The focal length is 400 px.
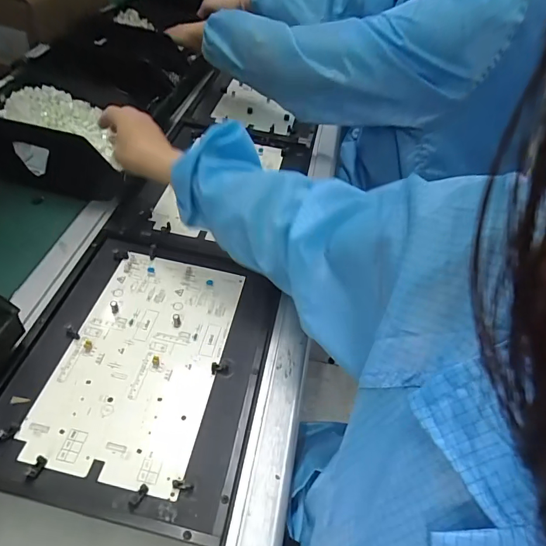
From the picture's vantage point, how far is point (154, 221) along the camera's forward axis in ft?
2.019

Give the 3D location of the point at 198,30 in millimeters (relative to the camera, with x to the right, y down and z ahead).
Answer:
(-139, -449, 758)

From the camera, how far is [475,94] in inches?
25.48

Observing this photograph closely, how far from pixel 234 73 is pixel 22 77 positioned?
0.356m

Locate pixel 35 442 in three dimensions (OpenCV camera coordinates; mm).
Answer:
(-233, 166, 379)

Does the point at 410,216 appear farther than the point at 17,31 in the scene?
No

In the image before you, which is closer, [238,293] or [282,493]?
[282,493]

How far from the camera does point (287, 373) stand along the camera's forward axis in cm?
45.7

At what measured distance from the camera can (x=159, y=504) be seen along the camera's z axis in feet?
1.177

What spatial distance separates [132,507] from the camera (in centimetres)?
35.1

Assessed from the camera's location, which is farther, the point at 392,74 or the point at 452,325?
the point at 392,74

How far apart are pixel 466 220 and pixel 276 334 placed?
306mm

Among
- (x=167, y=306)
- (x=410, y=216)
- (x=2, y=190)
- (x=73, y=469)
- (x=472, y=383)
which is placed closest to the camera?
(x=472, y=383)

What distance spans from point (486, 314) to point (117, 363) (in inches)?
14.98

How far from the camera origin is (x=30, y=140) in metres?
0.545

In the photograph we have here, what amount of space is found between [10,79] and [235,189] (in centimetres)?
41.4

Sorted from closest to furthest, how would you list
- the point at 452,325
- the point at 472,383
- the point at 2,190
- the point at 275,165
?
the point at 472,383 < the point at 452,325 < the point at 2,190 < the point at 275,165

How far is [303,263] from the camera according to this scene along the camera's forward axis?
38.1 centimetres

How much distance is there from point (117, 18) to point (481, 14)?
0.680 m

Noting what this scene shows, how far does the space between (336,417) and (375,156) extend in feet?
2.498

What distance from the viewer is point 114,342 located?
46.3cm

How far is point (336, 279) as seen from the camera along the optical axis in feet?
1.200

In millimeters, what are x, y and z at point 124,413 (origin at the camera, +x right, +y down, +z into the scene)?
(-156, 147, 411)
